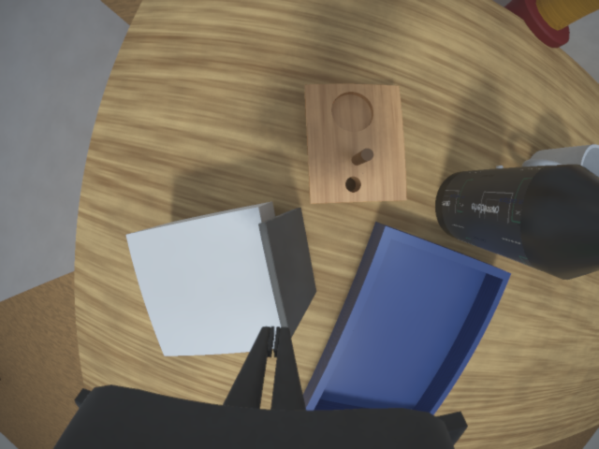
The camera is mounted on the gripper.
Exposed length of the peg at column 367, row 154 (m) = 0.039
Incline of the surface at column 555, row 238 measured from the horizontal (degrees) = 63
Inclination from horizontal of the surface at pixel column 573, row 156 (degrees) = 90
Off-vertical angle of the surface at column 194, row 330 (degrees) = 90
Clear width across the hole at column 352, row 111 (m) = 0.034
